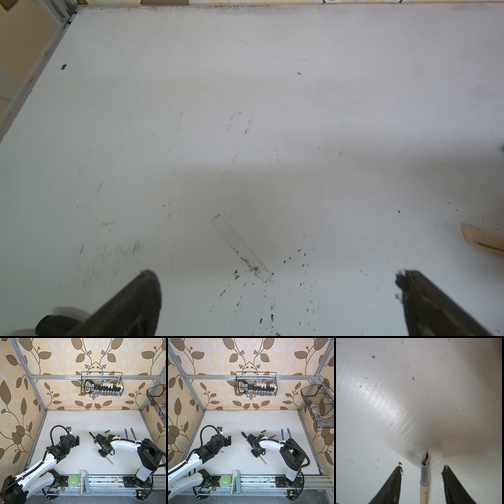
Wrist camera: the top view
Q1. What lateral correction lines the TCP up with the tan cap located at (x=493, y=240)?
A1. right by 22.6 centimetres

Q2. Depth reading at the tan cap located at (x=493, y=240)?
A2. 26.0 centimetres

